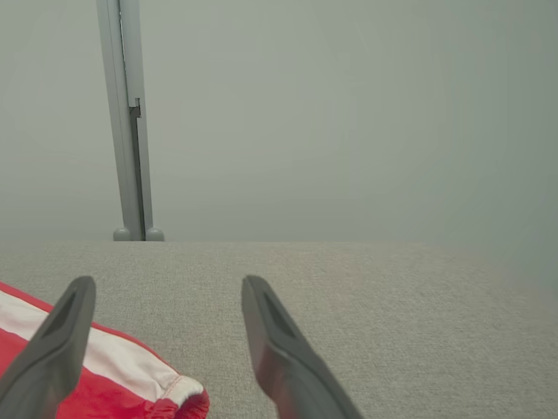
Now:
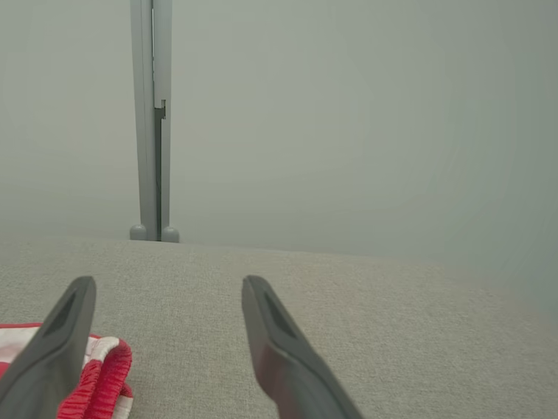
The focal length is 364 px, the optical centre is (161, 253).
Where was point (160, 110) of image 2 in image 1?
[134, 108]
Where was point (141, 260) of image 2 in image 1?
[120, 259]
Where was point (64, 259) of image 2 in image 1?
[39, 264]
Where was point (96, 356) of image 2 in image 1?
hidden
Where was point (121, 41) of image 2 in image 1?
[90, 41]
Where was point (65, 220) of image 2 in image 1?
[47, 228]
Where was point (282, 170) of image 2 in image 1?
[263, 163]
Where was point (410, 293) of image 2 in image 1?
[400, 275]
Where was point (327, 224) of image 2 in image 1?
[312, 214]
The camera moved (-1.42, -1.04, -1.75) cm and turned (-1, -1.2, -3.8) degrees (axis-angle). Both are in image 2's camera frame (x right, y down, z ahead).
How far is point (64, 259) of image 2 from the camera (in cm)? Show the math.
Match in image 1: (39, 264)
Lens distortion: small
With the camera's turn undone = (39, 264) rotated by (1, 1.2, 3.8) degrees = (47, 250)
Parallax in x = 47 - 64 = -17 px
Pixels from centre = 47 - 161 = -114 px
Depth = (focal length * move right - pixels from centre * move ahead) / parallax = (364 * (-1.42) - (-114) * (-1.75)) / (-17) = (-516.88 - 199.5) / (-17) = -716.38 / (-17) = 42.1 cm
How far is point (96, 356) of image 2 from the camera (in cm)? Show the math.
Match in image 1: hidden, so can't triangulate
Depth by eye ~ 22.2 cm
